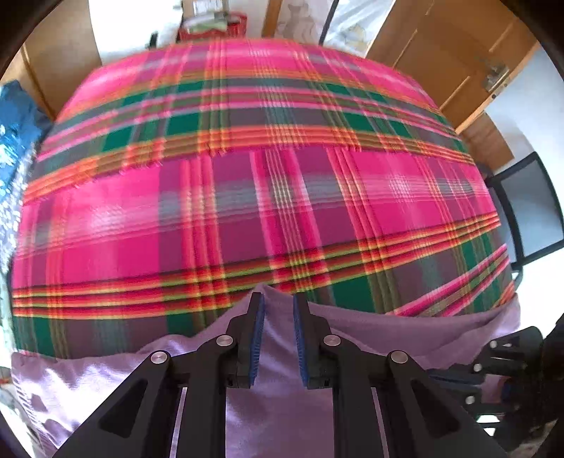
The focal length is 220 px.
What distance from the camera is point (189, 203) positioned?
0.152m

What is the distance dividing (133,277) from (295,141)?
176 millimetres

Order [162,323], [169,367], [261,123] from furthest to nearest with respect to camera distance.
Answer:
[261,123] > [162,323] > [169,367]

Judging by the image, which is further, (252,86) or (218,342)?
(252,86)

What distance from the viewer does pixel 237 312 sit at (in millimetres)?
117

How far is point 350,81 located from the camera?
0.238 metres

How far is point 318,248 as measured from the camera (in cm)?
15.8

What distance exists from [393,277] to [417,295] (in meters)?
0.034

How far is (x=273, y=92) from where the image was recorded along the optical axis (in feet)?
0.659

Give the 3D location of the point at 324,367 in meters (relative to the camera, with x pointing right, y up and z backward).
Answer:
(0.017, -0.047, -0.070)

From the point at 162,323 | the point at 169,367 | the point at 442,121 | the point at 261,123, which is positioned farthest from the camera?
the point at 442,121

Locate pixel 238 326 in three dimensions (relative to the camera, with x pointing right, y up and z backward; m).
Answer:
(-0.018, -0.038, -0.090)

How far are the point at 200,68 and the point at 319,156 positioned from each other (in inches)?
7.89

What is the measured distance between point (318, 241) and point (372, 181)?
0.284 feet

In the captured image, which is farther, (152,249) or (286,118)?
(286,118)

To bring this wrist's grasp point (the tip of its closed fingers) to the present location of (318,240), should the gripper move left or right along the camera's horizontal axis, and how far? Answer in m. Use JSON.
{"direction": "right", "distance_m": 0.029}

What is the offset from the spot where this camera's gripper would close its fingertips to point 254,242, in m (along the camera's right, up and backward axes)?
(-0.018, 0.033, -0.022)

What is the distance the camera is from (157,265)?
13.5cm

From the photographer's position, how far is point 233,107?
0.605 ft

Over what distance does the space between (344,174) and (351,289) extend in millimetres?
100

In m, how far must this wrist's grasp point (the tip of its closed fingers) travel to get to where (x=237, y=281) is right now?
0.031

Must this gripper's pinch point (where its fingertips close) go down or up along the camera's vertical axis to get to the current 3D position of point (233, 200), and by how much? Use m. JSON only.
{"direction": "up", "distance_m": 0.064}

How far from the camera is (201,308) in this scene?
0.434 feet

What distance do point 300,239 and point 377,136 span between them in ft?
0.527

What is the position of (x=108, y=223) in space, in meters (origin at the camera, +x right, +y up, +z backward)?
(-0.138, 0.014, -0.135)

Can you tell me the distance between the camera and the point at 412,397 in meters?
0.045

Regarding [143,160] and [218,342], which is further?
[143,160]
